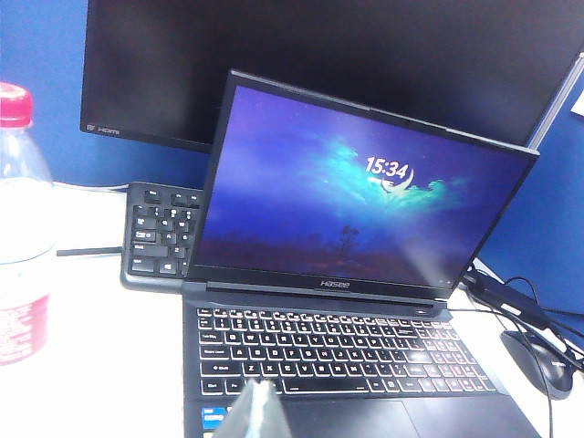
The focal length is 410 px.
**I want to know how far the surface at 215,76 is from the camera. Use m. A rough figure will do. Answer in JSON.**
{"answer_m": 0.46}

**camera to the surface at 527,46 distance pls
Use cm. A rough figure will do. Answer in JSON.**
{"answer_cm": 54}

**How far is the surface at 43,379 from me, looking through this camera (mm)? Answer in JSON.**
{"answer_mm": 333}

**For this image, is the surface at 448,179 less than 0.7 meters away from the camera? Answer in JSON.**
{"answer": true}

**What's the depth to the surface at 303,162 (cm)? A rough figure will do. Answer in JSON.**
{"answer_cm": 41}

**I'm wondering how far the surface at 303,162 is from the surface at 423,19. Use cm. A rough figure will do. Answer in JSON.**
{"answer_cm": 24}

